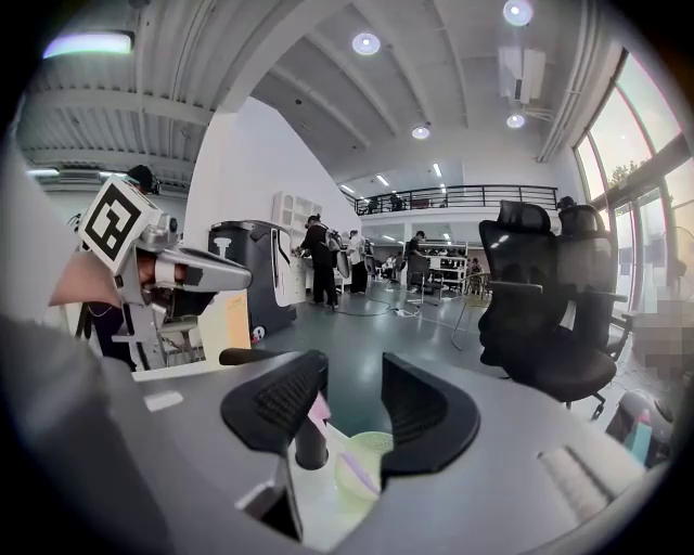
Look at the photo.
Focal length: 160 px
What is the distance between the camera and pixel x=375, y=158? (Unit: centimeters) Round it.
Approximately 578 cm
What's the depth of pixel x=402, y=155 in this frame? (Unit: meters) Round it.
Approximately 5.25 m
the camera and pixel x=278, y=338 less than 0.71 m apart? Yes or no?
No
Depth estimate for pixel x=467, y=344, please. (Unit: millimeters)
Approximately 1384 mm
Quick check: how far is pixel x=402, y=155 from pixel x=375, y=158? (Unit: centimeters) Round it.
Approximately 111 cm
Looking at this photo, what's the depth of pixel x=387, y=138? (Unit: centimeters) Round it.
Approximately 523 cm
